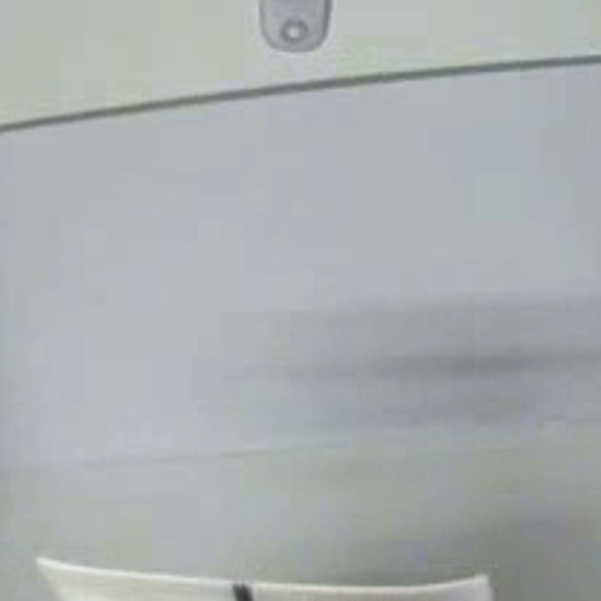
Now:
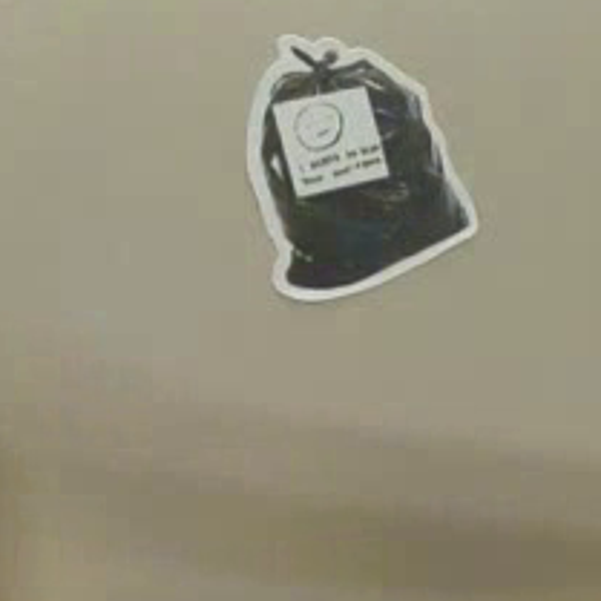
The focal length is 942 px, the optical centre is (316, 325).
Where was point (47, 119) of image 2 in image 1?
out of view
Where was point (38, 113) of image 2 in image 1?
out of view
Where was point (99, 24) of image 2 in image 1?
out of view
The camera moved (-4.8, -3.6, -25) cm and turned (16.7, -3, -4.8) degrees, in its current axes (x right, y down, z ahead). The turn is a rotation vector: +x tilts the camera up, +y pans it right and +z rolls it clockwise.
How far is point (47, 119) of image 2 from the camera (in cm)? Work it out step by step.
Same point in image 1: out of view, so can't triangulate
Depth by eye: about 14.7 cm
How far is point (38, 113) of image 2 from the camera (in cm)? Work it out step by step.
Same point in image 1: out of view, so can't triangulate
Depth by eye: about 14.7 cm
